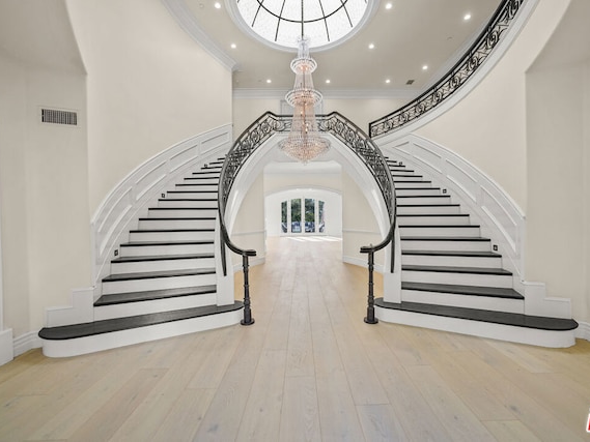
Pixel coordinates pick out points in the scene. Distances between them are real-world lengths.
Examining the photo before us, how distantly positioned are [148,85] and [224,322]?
412 centimetres

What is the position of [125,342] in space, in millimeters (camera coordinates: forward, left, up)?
(2910, 1715, -1236)

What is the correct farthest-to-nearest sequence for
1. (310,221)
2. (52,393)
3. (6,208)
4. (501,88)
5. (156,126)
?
1. (310,221)
2. (156,126)
3. (501,88)
4. (6,208)
5. (52,393)

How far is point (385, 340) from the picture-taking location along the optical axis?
9.47 ft

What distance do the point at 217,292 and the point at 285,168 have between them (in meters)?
8.64

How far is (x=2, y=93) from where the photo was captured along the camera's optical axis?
8.87 ft

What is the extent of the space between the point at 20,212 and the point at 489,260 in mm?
5461

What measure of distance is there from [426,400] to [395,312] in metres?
1.45

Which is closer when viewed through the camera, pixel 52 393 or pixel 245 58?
pixel 52 393

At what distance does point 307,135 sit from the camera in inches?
220

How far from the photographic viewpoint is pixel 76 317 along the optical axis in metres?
3.05

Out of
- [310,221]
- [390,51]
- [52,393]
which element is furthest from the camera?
[310,221]

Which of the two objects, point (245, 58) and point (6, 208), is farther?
point (245, 58)

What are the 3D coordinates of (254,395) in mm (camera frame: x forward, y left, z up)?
(2032, 288, -1268)

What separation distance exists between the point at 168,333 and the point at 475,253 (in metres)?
4.05

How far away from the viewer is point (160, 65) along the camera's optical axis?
17.1ft

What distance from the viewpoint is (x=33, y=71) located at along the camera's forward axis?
9.57ft

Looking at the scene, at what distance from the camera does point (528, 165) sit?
9.98ft

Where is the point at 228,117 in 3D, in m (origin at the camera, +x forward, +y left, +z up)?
(7.73, 1.80, 2.84)

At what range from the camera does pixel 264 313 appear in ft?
12.3

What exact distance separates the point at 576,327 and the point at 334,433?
8.99 feet

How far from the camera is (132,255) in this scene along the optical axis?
13.2 feet

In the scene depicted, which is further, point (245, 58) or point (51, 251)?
point (245, 58)
